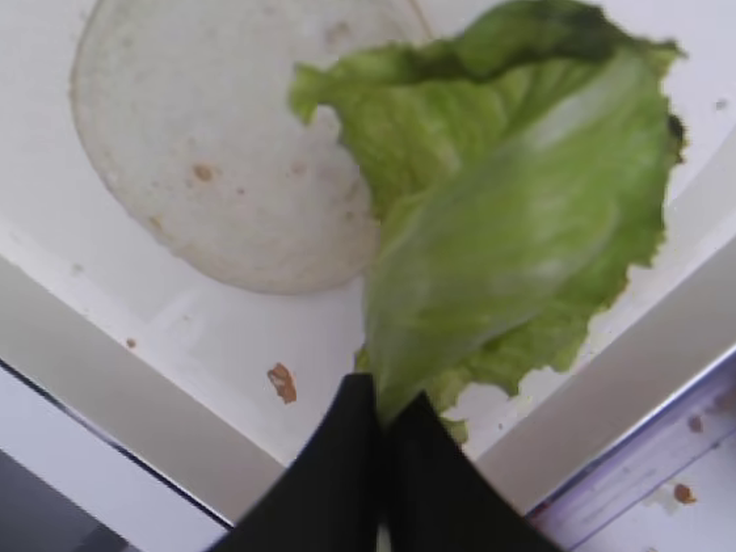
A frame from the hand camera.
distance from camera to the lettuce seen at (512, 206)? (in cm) roughly 9.1 cm
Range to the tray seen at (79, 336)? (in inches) roughly 7.9 in
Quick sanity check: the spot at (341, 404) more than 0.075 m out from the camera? yep
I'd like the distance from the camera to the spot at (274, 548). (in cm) roughly 6.8 cm
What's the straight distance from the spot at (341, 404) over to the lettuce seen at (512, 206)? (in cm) roughly 4.2 cm
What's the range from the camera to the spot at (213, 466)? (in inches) roughly 8.0 in
